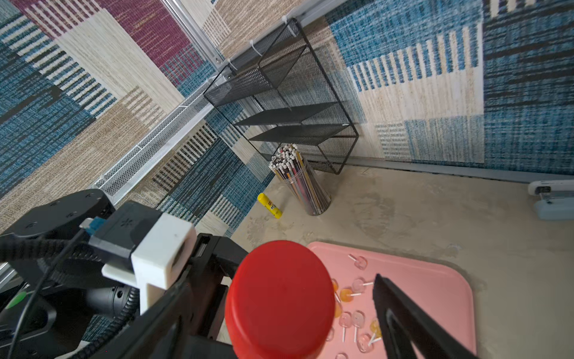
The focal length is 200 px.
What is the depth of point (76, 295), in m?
0.180
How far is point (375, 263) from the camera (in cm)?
39.4
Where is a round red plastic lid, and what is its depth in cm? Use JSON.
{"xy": [279, 303], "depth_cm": 8.4}
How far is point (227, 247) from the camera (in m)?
0.196
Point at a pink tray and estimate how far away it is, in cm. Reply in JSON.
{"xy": [435, 286], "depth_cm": 32.1}
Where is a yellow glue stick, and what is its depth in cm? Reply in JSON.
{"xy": [262, 197], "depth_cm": 60.1}
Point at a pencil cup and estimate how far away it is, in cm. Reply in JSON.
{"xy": [314, 197], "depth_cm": 52.5}
